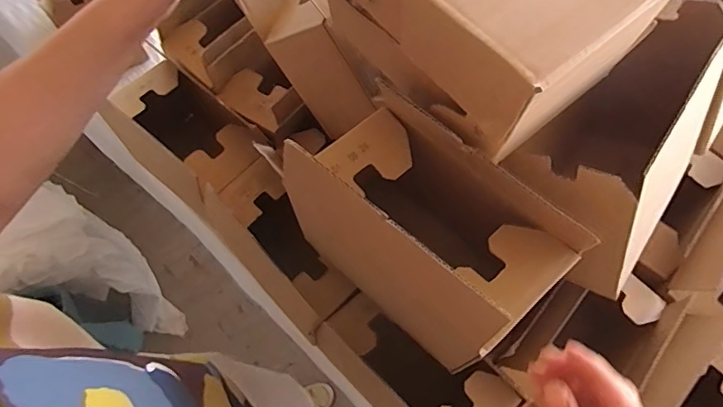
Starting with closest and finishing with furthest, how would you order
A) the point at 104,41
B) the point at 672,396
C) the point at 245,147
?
the point at 104,41 < the point at 672,396 < the point at 245,147

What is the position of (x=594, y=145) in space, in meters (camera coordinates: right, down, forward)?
(0.321, -0.080, 0.657)

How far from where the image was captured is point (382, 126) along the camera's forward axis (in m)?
0.459

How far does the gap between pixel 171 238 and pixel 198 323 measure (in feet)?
0.979

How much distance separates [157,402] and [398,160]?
0.910 ft

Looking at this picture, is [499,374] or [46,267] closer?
[499,374]

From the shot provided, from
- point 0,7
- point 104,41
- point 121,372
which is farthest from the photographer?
point 0,7

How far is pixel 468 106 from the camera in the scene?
0.374 metres

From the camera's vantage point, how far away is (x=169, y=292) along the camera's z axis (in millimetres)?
1510

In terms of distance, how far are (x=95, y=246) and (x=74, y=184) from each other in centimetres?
57.2

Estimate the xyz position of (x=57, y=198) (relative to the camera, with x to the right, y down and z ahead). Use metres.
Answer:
(-0.700, -0.010, 1.097)

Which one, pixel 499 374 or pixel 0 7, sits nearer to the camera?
pixel 499 374

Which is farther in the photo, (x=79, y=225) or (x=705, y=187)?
(x=79, y=225)

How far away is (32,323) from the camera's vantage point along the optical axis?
12.79 inches

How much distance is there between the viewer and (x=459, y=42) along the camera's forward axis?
0.343 meters

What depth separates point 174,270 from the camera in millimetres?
1537

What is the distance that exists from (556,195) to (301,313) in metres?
0.333

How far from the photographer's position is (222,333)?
1478mm

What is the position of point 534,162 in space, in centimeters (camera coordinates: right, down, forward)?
(15.7, -3.7, 43.1)

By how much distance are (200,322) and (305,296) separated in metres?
0.988

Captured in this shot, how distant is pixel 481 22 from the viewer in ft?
1.068

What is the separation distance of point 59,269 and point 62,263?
1.5 cm

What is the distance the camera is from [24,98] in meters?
0.385
